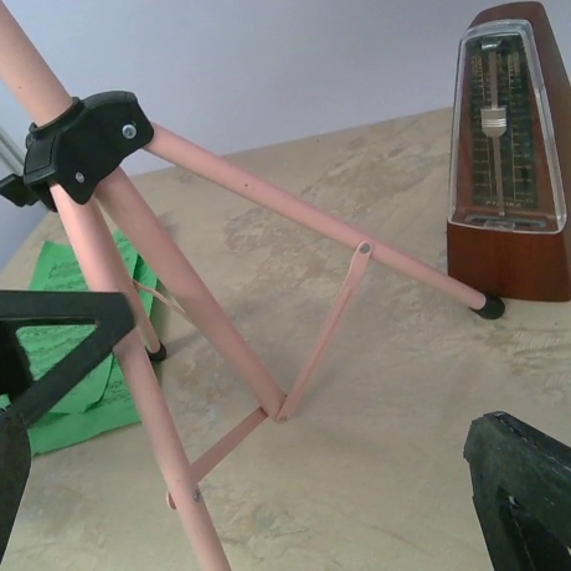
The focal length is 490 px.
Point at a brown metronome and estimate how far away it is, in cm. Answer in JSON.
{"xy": [523, 201], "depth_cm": 33.2}
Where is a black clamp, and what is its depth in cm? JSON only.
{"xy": [78, 148], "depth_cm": 20.1}
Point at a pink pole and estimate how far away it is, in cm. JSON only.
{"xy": [166, 145], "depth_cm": 22.3}
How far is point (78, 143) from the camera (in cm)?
20.1
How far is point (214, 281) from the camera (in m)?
0.556
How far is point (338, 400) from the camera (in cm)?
38.5
